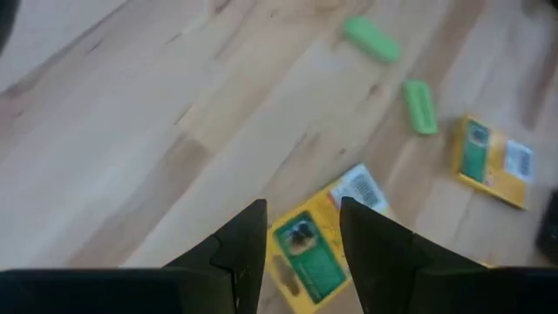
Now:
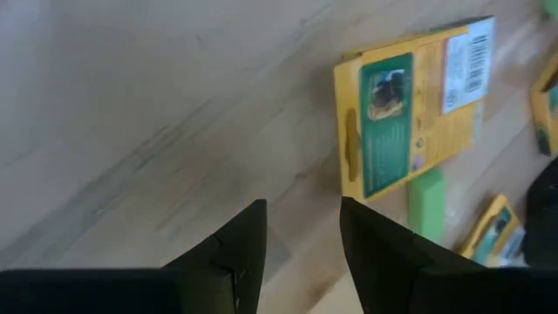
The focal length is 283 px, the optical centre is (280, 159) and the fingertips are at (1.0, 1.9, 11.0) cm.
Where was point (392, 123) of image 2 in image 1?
[312, 251]
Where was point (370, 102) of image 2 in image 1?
[288, 245]
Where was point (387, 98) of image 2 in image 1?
[301, 239]
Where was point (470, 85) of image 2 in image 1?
[372, 202]
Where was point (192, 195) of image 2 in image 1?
out of view
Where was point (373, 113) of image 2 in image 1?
[294, 251]
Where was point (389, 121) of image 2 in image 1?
[309, 251]
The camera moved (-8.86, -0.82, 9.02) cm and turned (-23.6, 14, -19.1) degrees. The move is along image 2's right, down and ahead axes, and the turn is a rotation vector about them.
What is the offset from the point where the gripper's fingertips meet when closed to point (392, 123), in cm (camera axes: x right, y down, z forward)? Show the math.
In image 1: (312, 251)
Lens distortion: small
Without the rotation = (312, 251) rotated by (23.6, -14, 19.1) degrees = (231, 127)
Shift in x = 231 − 392 = -161 px
Pixels from centre = 231 − 280 = -49 px
Depth = (focal length × move right − pixels from centre × move ahead) ÷ shift = (283 × (-8.86) − (-49) × 9.02) ÷ (-161) = (-2507.38 − (-441.98)) ÷ (-161) = -2065.4 ÷ (-161) = 12.8 cm
Right of the camera = (x − centre x) × depth ÷ focal length = (392 − 280) × 12.8 ÷ 283 = 5.1 cm
Down from the camera = (y − centre y) × depth ÷ focal length = (123 − 159) × 12.8 ÷ 283 = -1.6 cm
From the fingertips = (right, down, depth) − fingertips = (5.1, -1.6, 12.8) − (1.0, 1.9, 11.0) = (4.1, -3.5, 1.8) cm
Between the fingers? no
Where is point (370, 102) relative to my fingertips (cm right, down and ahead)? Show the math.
In image 1: (288, 245)
Lens distortion: small
Without the rotation = (288, 245) rotated by (23.6, -14, 19.1) degrees = (210, 114)
Shift in x = 210 − 370 = -160 px
Pixels from centre = 210 − 280 = -70 px
Depth = (focal length × move right − pixels from centre × move ahead) ÷ shift = (283 × (-8.86) − (-70) × 9.02) ÷ (-160) = (-2507.38 − (-631.4)) ÷ (-160) = -1875.98 ÷ (-160) = 11.7 cm
Right of the camera = (x − centre x) × depth ÷ focal length = (370 − 280) × 11.7 ÷ 283 = 3.7 cm
Down from the camera = (y − centre y) × depth ÷ focal length = (102 − 159) × 11.7 ÷ 283 = -2.4 cm
From the fingertips = (right, down, depth) − fingertips = (3.7, -2.4, 11.7) − (1.0, 1.9, 11.0) = (2.7, -4.3, 0.7) cm
Between the fingers? no
